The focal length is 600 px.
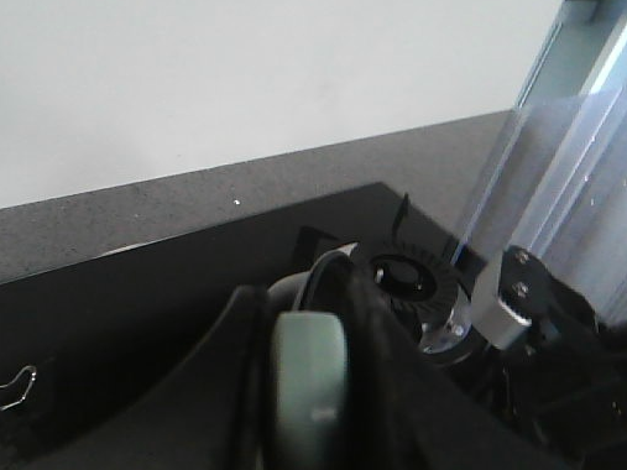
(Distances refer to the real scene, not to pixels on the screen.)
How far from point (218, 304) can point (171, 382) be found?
474 millimetres

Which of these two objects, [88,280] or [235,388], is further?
[88,280]

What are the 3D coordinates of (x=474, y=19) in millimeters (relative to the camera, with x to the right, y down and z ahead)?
(236, -316, 874)

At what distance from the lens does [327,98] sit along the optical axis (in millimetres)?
784

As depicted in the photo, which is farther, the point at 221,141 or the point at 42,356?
the point at 221,141

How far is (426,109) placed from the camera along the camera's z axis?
3.115ft

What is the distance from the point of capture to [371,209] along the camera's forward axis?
0.749 metres

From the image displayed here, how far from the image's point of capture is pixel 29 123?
1.803 ft

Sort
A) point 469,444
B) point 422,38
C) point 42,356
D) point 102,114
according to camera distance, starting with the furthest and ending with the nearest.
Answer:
1. point 422,38
2. point 102,114
3. point 42,356
4. point 469,444

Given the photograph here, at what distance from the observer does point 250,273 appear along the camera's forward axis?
60.1cm

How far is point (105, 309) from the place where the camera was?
51.9cm

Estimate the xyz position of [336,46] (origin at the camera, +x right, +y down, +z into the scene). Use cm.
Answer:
(2.9, -23.2, 73.4)

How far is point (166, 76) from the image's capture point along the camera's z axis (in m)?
0.608

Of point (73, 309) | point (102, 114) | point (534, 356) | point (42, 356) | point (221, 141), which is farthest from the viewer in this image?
point (221, 141)

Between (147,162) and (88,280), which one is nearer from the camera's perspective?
(88,280)

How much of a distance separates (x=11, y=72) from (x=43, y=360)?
242 millimetres

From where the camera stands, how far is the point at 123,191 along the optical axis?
668mm

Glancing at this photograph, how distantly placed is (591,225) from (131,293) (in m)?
0.639

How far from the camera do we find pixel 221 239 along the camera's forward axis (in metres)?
0.637

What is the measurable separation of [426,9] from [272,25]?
0.252 m

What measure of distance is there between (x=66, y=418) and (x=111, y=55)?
12.55 inches

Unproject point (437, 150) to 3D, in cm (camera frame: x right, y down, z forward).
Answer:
(19.2, -13.1, 93.3)

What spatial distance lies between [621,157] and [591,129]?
10.0cm
